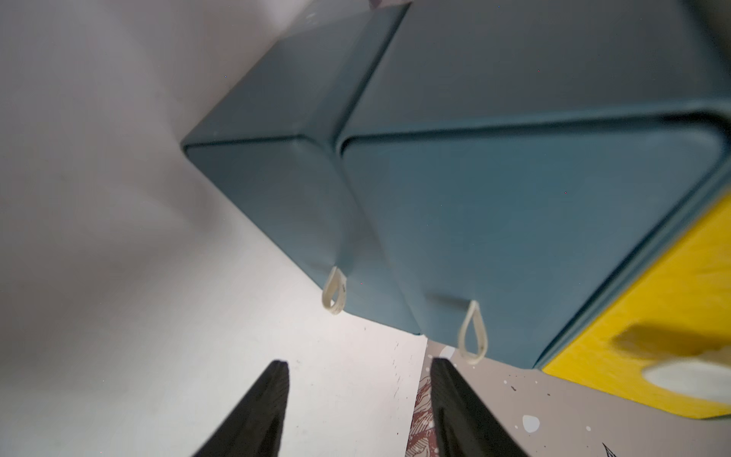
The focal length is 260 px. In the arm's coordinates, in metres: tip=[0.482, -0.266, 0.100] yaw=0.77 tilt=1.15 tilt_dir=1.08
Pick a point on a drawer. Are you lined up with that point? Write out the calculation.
Drawer: pixel (514, 237)
Going straight down, the gripper lands at: (215, 317)
Error right in the image ~ 0.007 m
Error up in the image ~ 0.050 m
Image right, in the arm's axes = (cos(yaw), sin(yaw)) = (cos(0.77), sin(0.77)) = (0.718, 0.696)
Image up, in the arm's axes = (-sin(yaw), cos(yaw)) = (-0.696, 0.718)
Move = error right * image right + error up * image up = 0.007 * (0.718, 0.696) + 0.050 * (-0.696, 0.718) = (-0.030, 0.041) m
New position = tip + move = (0.482, -0.266) + (-0.030, 0.041) = (0.452, -0.225) m
Distance to move = sqrt((-0.030)**2 + 0.041**2) = 0.051 m
Lined up (within 0.02 m)? 0.051 >= 0.02, so no
